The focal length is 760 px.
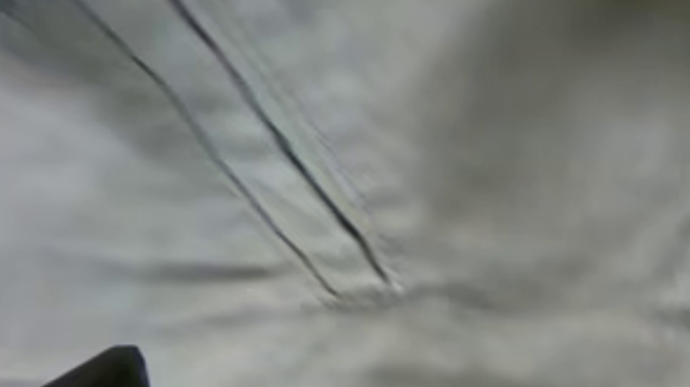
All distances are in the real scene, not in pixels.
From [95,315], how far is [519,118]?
0.265 feet

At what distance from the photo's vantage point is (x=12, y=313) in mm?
139

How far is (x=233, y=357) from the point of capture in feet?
0.459

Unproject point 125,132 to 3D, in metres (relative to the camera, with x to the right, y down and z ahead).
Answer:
(-0.028, -0.008, 0.106)

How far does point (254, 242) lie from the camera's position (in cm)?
11.8

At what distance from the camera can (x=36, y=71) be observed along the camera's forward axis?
0.332 ft

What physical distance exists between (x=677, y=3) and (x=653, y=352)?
0.066m

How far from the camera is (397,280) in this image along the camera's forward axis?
0.119 metres

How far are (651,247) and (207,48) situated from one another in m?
0.066

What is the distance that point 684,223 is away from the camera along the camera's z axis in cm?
10.1

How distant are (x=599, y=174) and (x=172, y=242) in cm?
6.4

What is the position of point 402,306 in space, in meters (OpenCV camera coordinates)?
(0.010, 0.018, 0.123)

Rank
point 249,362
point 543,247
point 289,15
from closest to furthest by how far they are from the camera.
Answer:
point 289,15
point 543,247
point 249,362

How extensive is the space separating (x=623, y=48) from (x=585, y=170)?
19 millimetres

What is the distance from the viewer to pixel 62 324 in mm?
139

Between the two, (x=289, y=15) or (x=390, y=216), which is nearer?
(x=289, y=15)

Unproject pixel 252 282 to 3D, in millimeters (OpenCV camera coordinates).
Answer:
(-14, 14, 124)

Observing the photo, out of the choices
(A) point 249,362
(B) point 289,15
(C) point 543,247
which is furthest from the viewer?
(A) point 249,362

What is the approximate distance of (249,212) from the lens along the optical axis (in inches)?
4.44

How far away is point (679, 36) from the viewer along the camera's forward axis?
82mm

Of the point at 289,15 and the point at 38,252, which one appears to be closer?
the point at 289,15
